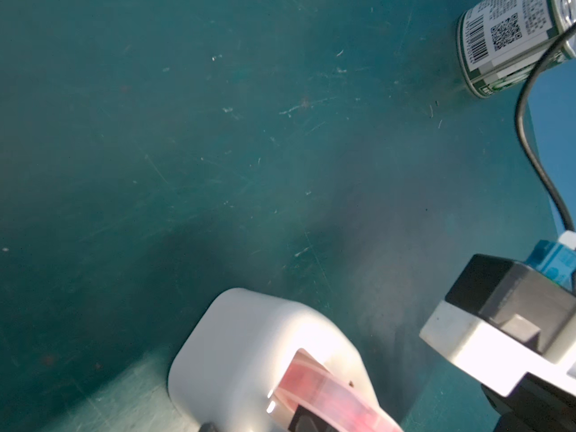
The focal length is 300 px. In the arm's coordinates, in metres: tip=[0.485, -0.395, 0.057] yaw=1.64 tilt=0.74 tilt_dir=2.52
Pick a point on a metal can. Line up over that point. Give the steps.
Metal can: at (519, 29)
Going straight down, the gripper lands at: (258, 408)
Offset right in the image ~ 0.219 m
Offset up in the image ~ 0.201 m
Image right, in the arm's axes = (cos(yaw), sin(yaw)) = (cos(1.64), sin(1.64)) = (-0.069, 0.998)
Image up, in the arm's axes = (-sin(yaw), cos(yaw)) = (-0.998, -0.069)
Move = offset right * image right + offset up * image up = 0.219 * (-0.069, 0.998) + 0.201 * (-0.998, -0.069) = (-0.216, 0.205) m
Target = tip + move = (0.485, -0.395) + (-0.216, 0.205) = (0.269, -0.190) m
Length of the move = sqrt((-0.216)**2 + 0.205**2) = 0.298 m
Already lined up (within 0.02 m)? 0.298 >= 0.02, so no
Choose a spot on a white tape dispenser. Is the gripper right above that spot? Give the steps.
White tape dispenser: at (250, 344)
Going straight down, the gripper lands at: (258, 408)
Offset right in the image ~ -0.001 m
Offset up in the image ~ 0.018 m
Image right, in the arm's axes = (cos(yaw), sin(yaw)) = (cos(1.64), sin(1.64)) = (-0.069, 0.998)
Image up, in the arm's axes = (-sin(yaw), cos(yaw)) = (-0.998, -0.069)
Move = offset right * image right + offset up * image up = -0.001 * (-0.069, 0.998) + 0.018 * (-0.998, -0.069) = (-0.018, -0.002) m
Target = tip + move = (0.485, -0.395) + (-0.018, -0.002) = (0.467, -0.397) m
Length of the move = sqrt((-0.018)**2 + (-0.002)**2) = 0.018 m
Lined up (within 0.02 m)? 0.018 < 0.02, so yes
